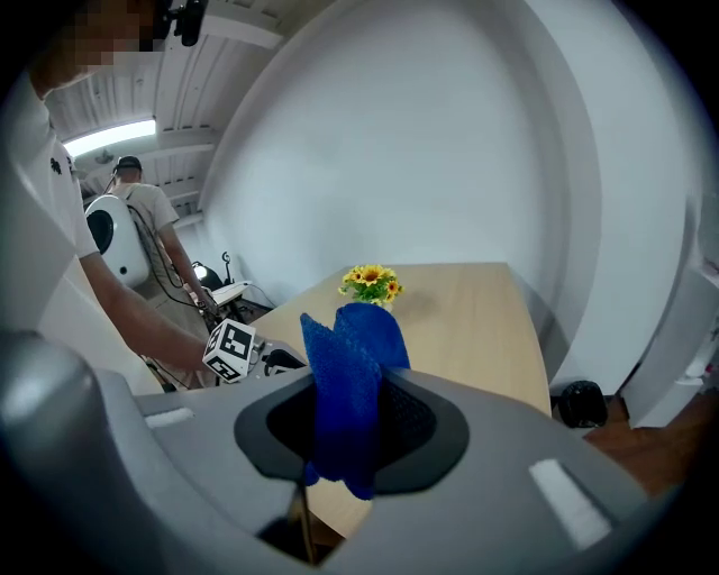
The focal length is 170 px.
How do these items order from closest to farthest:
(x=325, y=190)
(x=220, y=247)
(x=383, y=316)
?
(x=383, y=316)
(x=325, y=190)
(x=220, y=247)

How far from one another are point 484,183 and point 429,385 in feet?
2.744

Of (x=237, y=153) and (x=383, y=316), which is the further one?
(x=237, y=153)

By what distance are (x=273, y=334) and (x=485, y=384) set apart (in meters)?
0.637

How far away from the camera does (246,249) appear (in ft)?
6.632

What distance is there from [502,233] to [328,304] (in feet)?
2.679

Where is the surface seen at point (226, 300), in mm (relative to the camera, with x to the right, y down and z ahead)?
(-1146, 146, 1244)

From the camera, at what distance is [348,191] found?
0.943 metres

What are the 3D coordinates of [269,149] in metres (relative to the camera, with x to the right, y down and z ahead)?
(-0.765, -1.131, 1.121)

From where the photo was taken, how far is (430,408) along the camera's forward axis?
0.185ft

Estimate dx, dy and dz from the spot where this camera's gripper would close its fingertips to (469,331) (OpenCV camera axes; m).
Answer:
(0.262, 0.060, 0.243)

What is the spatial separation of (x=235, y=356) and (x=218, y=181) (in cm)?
284.6

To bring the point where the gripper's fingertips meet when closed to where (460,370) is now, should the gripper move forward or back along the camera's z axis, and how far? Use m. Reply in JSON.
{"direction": "forward", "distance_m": 0.164}

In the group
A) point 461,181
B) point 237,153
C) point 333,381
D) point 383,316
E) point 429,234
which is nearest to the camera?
point 333,381

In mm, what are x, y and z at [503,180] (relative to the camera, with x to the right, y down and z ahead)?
(587, -421, 506)

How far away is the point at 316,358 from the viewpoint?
0.085m

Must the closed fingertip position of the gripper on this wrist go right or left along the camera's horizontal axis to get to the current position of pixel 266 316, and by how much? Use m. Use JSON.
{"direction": "left", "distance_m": 0.420}

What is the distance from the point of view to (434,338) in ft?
1.209

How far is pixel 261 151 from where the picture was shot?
1169 millimetres

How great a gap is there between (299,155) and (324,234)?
1.989 feet

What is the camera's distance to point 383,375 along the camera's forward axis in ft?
0.289

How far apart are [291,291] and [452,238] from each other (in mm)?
1616

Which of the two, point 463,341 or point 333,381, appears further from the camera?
point 463,341

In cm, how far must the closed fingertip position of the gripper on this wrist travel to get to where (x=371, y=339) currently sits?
2.3

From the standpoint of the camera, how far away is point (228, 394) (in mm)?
53

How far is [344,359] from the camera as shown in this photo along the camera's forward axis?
85mm
